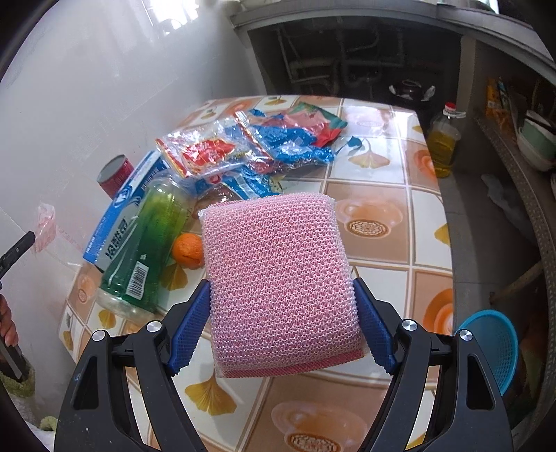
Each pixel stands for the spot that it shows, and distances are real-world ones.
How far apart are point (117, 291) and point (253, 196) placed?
0.21 meters

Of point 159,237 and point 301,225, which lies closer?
point 301,225

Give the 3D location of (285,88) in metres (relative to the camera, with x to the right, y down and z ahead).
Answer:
(0.021, -0.937, 1.160)

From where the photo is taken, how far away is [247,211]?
0.455ft

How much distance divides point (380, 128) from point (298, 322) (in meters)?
0.37

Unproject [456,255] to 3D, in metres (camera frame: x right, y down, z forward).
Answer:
(0.652, 0.092, 0.582)

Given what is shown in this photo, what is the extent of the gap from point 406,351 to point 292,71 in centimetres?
162.4

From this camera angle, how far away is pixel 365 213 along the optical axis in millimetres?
246

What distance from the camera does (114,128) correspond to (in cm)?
35.8

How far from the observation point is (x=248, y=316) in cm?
11.2

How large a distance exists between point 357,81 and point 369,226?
130.4 cm

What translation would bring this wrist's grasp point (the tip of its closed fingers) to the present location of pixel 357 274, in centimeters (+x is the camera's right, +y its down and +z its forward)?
(7.7, 0.9, 7.9)

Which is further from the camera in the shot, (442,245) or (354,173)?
(354,173)

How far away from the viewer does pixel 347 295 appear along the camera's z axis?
4.46 inches

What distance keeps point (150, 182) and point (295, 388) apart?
12.25 inches

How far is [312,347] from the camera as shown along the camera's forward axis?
0.10 m

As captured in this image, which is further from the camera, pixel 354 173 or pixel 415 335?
pixel 354 173

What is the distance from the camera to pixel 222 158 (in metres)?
0.30

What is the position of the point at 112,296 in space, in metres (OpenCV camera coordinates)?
(-0.179, 0.069, 0.160)

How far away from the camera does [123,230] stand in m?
0.25

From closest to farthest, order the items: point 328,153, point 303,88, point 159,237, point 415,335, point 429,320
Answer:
point 415,335 < point 429,320 < point 159,237 < point 328,153 < point 303,88

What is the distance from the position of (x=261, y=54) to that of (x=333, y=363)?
50.43 inches

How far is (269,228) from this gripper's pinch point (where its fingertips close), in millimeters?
40

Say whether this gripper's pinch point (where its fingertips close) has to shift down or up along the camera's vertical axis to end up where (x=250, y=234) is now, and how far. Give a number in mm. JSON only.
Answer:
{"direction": "up", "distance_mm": 34}

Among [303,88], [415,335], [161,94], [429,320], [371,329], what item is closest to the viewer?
[415,335]

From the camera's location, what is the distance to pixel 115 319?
0.23m

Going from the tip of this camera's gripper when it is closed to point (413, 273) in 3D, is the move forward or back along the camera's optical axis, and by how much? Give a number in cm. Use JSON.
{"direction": "forward", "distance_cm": 5.8}
